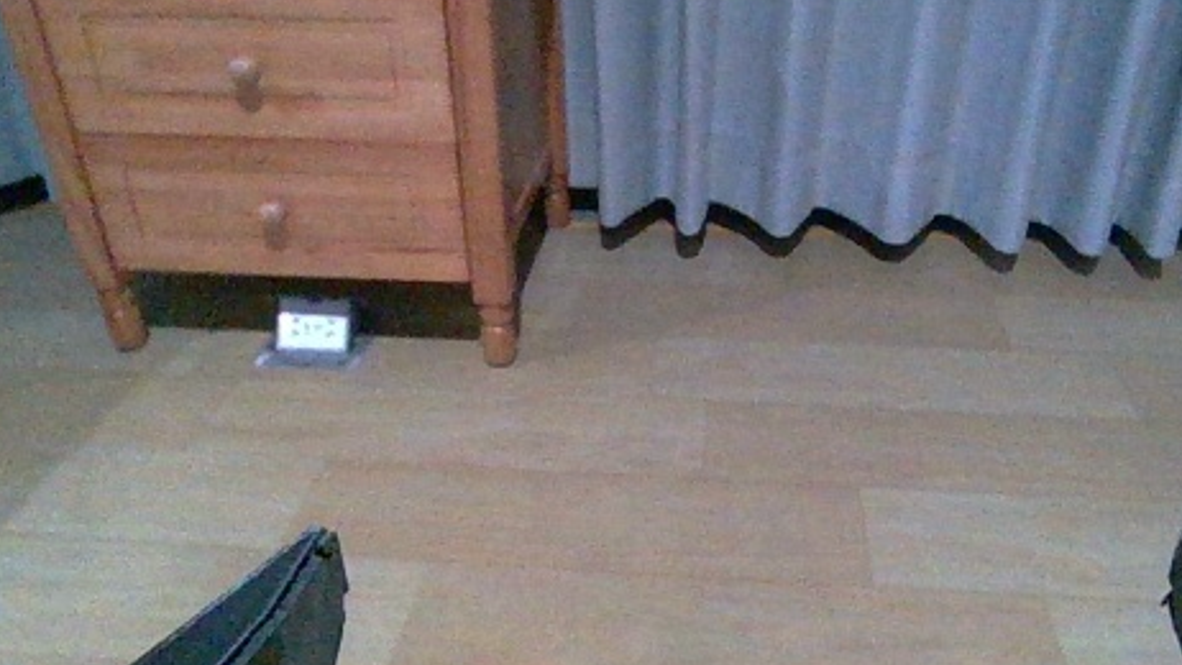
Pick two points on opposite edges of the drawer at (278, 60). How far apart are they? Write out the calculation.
Physical size ≈ 36.3 cm
Edge pixels: (53, 56), (447, 63)
Size in the image = √((447 - 53)² + (63 - 56)²) = 394 px
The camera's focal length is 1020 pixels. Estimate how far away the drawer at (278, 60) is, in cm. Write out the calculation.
Distance from the camera = focal length · physical size / size in the image = 1020 · 36.3 / 394 = 94.0 cm
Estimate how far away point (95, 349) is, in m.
1.133
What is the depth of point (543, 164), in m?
1.213
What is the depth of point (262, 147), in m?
0.945
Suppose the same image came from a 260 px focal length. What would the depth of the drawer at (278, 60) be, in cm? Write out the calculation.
Distance from the camera = focal length · physical size / size in the image = 260 · 36.3 / 394 = 24.0 cm
